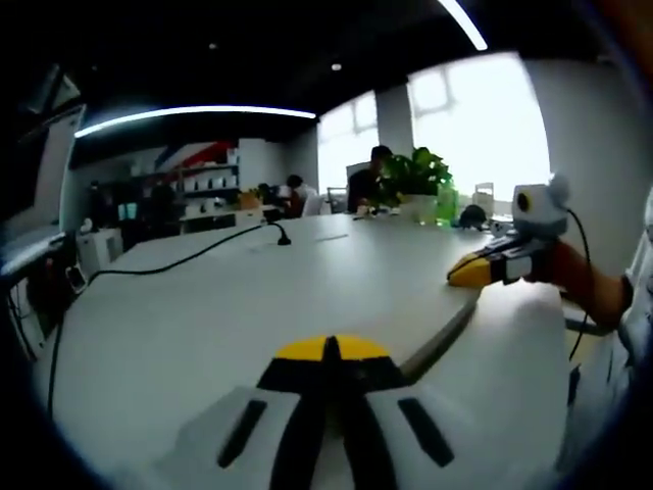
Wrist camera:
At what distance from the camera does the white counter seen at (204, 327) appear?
~0.18 m
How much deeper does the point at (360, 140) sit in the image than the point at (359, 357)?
~3.30 m
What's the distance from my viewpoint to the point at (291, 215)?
~2.92 m
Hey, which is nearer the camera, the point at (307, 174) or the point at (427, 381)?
the point at (427, 381)
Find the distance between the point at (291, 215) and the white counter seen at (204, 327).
~2.81 m
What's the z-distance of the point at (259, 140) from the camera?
~5.02 m
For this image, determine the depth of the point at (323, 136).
~4.18 m
